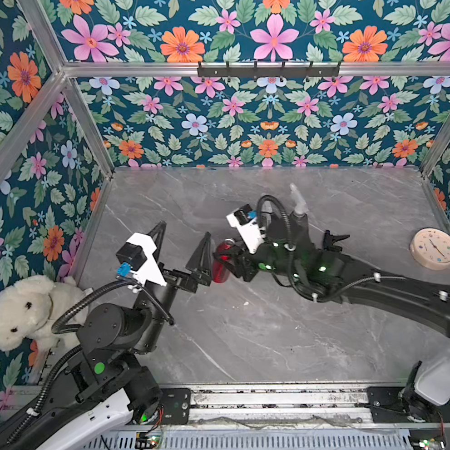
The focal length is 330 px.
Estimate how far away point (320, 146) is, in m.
1.197
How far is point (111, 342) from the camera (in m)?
0.430
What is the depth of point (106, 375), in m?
0.488
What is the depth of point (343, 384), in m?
0.791
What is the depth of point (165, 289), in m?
0.530
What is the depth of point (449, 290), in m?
0.468
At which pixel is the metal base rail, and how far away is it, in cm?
(195, 420), 74.5 cm
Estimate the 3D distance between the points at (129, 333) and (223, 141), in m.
0.833
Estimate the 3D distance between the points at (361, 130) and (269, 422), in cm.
89.9
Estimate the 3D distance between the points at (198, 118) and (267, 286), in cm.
58.4
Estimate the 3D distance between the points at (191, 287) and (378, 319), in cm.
58.1
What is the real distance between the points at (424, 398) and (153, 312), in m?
0.536
